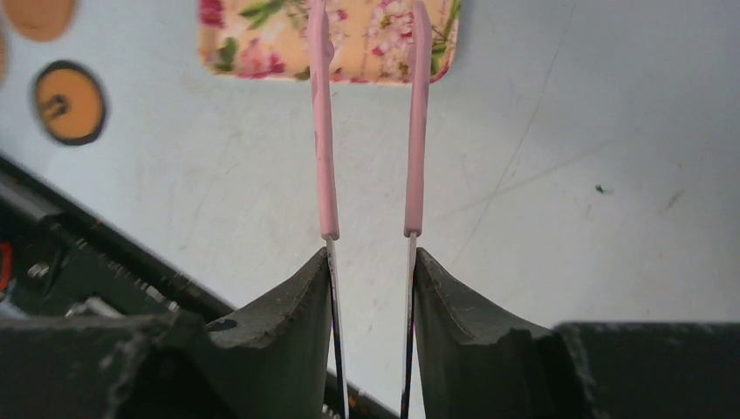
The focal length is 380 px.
If the image is split into two equal columns numbered 0 and 1 from the left, which holds the wooden coaster at pixel 39,17, column 1 or column 0? Answer in JSON.
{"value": "column 0"}
With x growing to the right, is centre_x minus the wooden coaster at pixel 39,17's x greater than zero? Answer in JSON.
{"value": "yes"}
